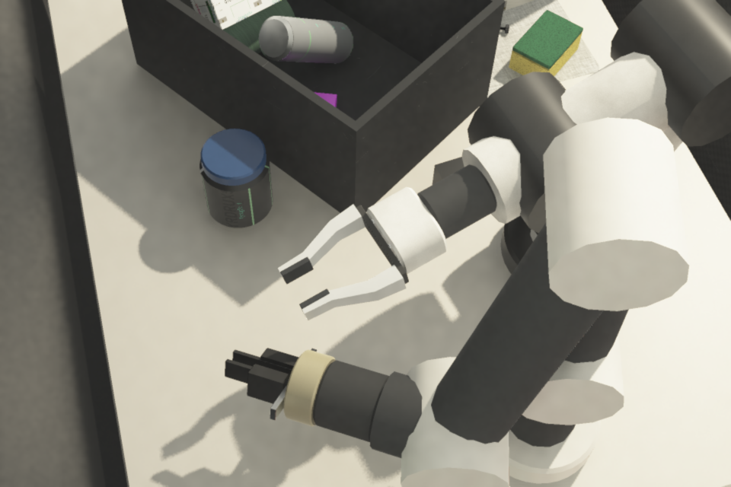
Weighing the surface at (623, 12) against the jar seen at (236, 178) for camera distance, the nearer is the jar seen at (236, 178).
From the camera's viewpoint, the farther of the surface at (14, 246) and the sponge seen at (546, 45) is the sponge seen at (546, 45).
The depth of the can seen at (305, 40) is 121 cm.
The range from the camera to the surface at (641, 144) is 71 cm.
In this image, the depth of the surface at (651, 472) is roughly 103 cm.
